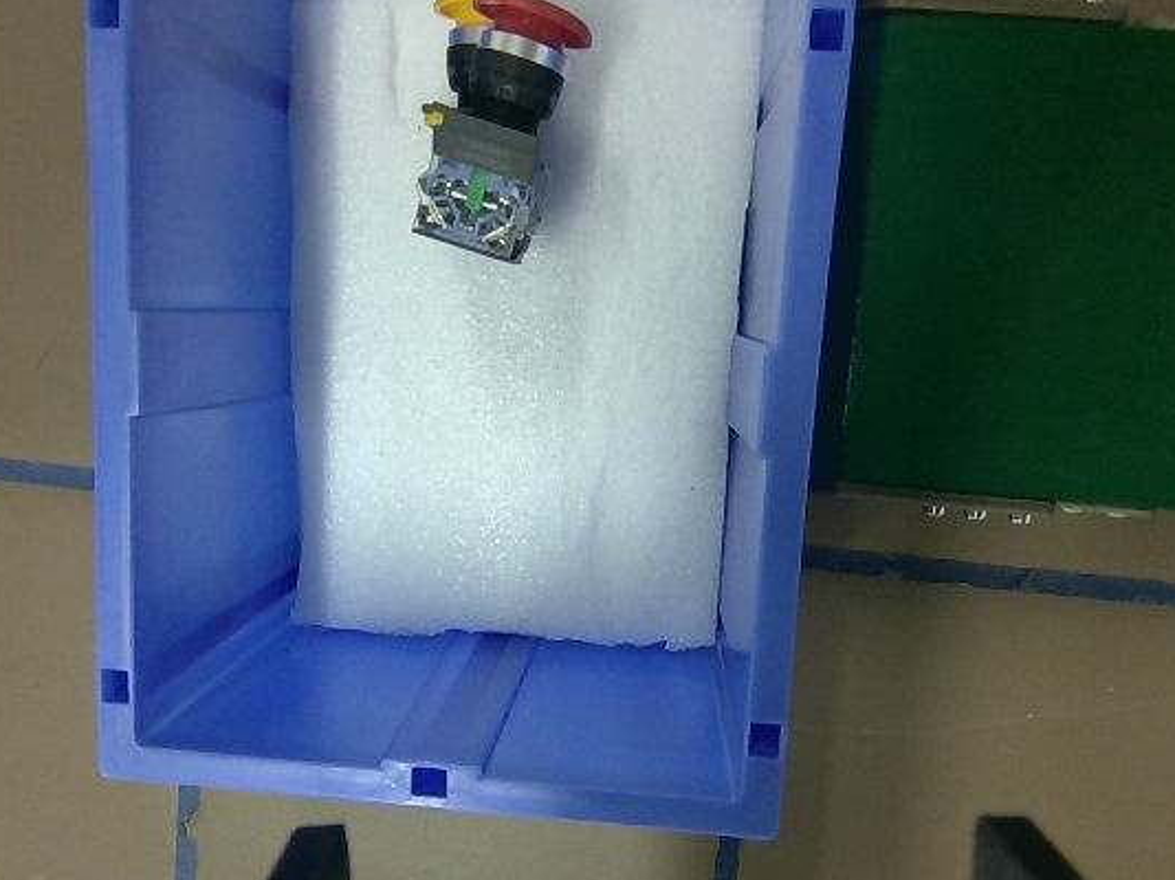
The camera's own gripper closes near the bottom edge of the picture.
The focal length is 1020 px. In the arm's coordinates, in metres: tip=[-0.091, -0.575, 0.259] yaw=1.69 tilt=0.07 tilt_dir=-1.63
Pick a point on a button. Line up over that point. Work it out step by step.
Button: at (482, 170)
Spot straight below the gripper: (654, 568)
Error right in the image ≈ -0.052 m
Error up in the image ≈ 0.138 m
Image right, in the arm's axes = (cos(yaw), sin(yaw)) = (cos(1.69), sin(1.69)) = (-0.119, 0.993)
Image up, in the arm's axes = (-sin(yaw), cos(yaw)) = (-0.993, -0.119)
Move = error right × image right + error up × image up = -0.052 × (-0.119, 0.993) + 0.138 × (-0.993, -0.119) = (-0.131, -0.068) m
Goal = tip + move = (-0.091, -0.575) + (-0.131, -0.068) = (-0.222, -0.643) m
Distance to move = √((-0.131)² + (-0.068)²) = 0.148 m
Lined up before the move (within 0.02 m)? 0.148 ≥ 0.02, so no
